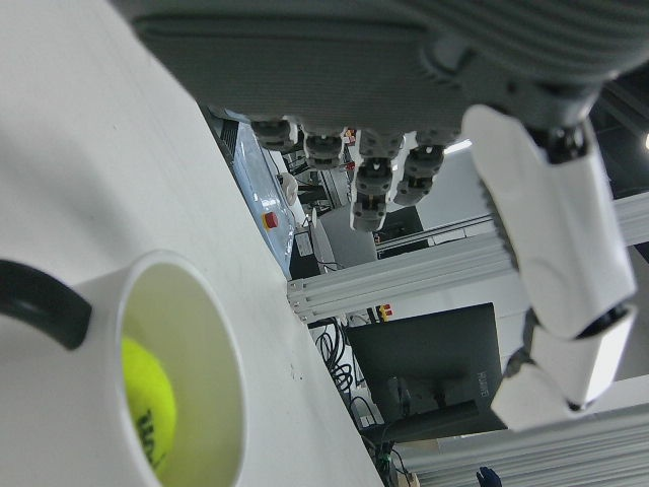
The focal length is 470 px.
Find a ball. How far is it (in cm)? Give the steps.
Pixel: (147, 407)
Endpoints: (138, 343), (165, 459)
Apparent size = √((165 - 138)² + (459 - 343)²) = 119 px
True size ≈ 5.2 cm
Distance = focal length × true size / apparent size = 470 × 5.2 / 119 = 20.5 cm
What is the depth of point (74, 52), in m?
0.31
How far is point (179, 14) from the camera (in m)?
0.08
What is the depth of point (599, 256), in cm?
8.5
